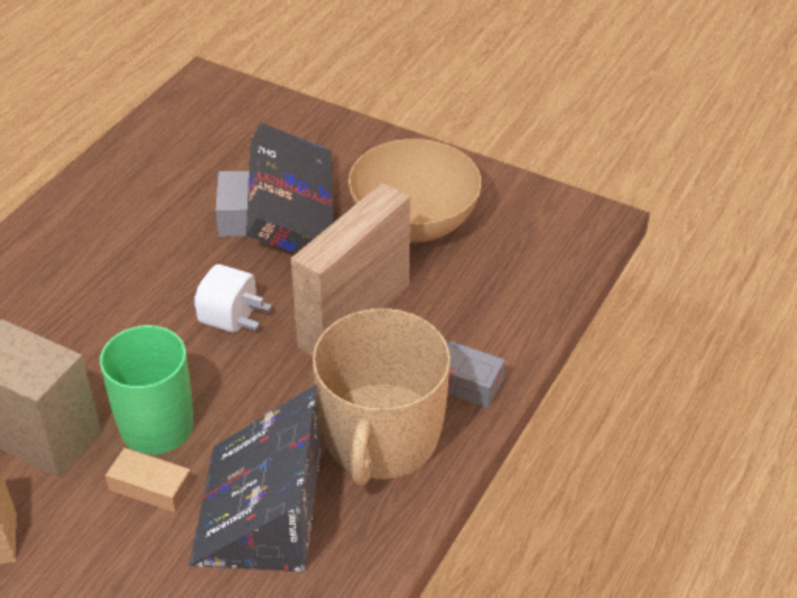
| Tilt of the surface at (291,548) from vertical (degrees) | 0 degrees |
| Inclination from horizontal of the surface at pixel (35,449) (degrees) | 90 degrees |
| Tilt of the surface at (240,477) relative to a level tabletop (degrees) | 44 degrees |
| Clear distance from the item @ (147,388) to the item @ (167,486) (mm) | 10 mm |
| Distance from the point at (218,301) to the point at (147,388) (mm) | 138 mm |
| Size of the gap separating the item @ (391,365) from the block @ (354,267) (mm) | 37 mm |
